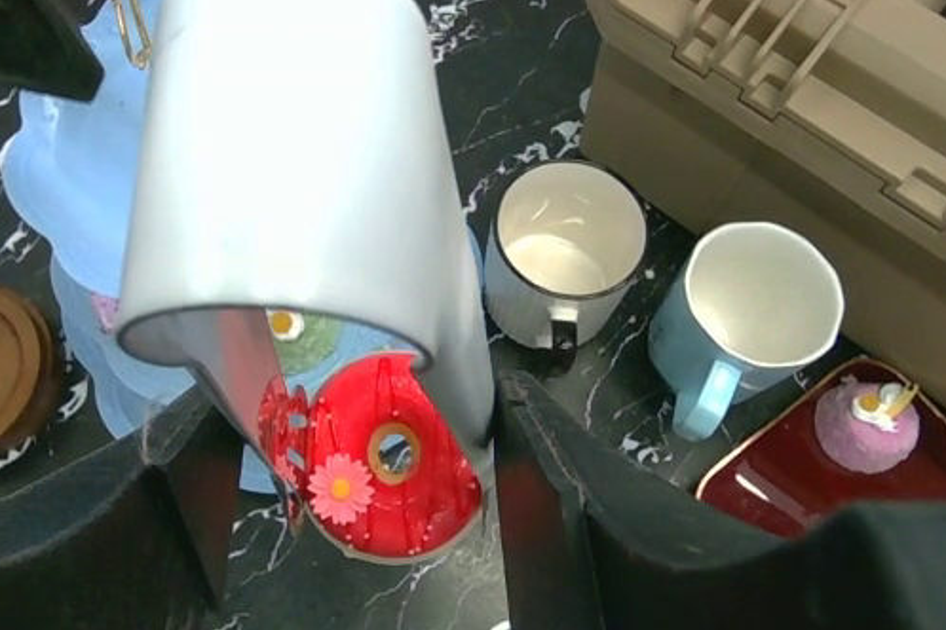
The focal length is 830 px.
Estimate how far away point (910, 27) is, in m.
0.36
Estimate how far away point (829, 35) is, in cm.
36.3
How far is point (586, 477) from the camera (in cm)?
9.2
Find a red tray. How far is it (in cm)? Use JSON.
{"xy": [775, 482], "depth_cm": 49.3}
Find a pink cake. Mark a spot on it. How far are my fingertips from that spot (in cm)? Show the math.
Where the fingertips would meet: at (368, 388), depth ≈ 14.9 cm
Pink cake: at (861, 444), depth ≈ 48.1 cm
Ahead = object depth − fingertip depth = 48.1 − 14.9 = 33.2 cm
Right of the fingertips ≈ 27.2 cm
Down from the fingertips ≈ 7.3 cm
Total distance = √(ahead² + right² + down²) = √(33.2² + 27.2² + 7.3²) = 43.5 cm
